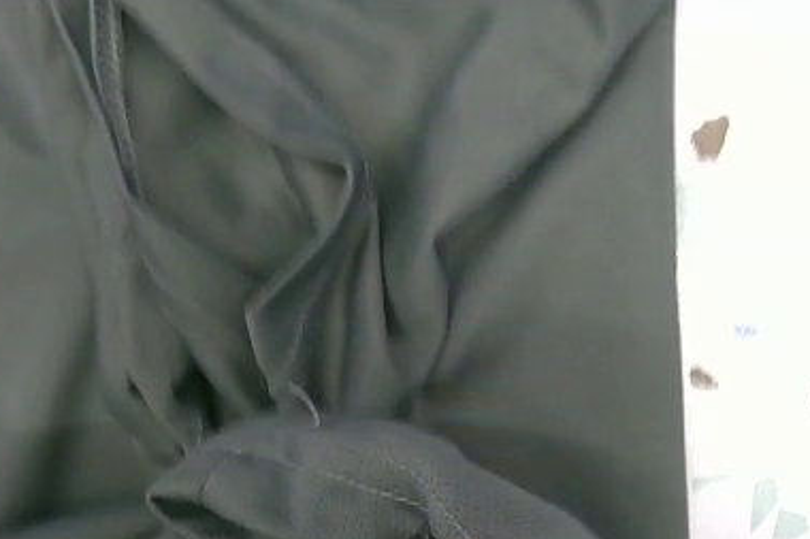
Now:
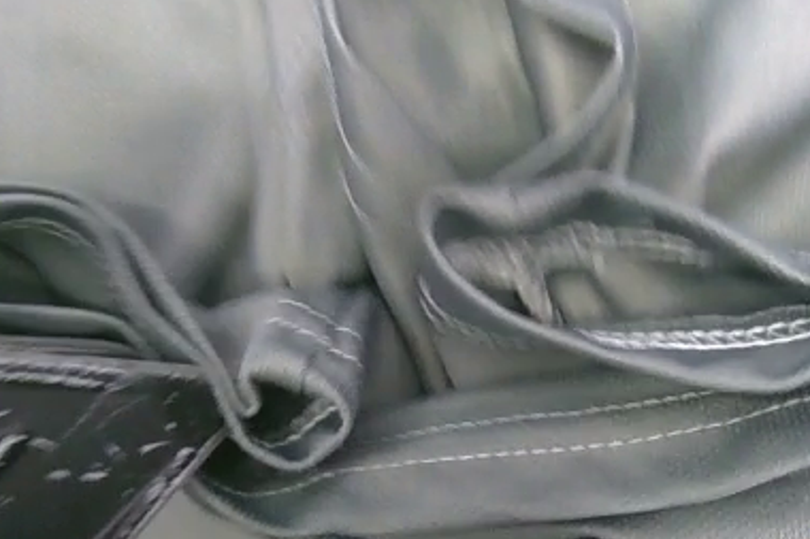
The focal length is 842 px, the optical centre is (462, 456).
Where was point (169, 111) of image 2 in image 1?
[21, 260]
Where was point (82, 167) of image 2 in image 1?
out of view
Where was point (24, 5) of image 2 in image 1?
out of view
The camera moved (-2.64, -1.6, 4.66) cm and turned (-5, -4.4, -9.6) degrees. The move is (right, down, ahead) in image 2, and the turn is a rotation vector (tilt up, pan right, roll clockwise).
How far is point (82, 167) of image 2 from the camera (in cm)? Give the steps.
Same point in image 1: out of view, so can't triangulate
Depth by eye ≈ 18.7 cm
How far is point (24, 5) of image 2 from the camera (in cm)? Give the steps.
Same point in image 1: out of view, so can't triangulate
Depth by eye ≈ 18.1 cm
